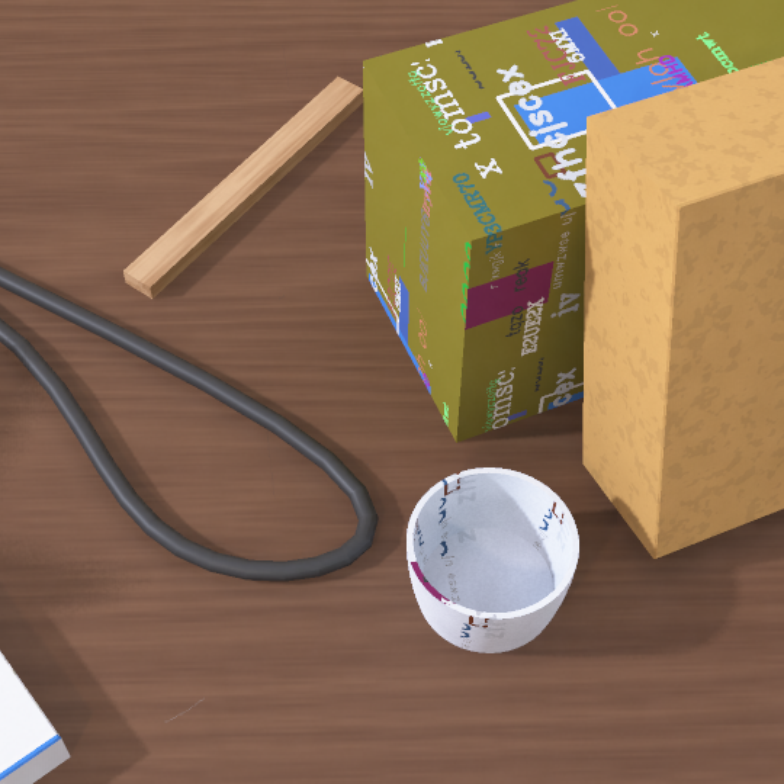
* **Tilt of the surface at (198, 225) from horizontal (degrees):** 0°
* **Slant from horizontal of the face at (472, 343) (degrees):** 90°
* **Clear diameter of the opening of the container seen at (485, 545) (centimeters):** 4.2 cm
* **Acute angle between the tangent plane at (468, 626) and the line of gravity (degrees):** 4°
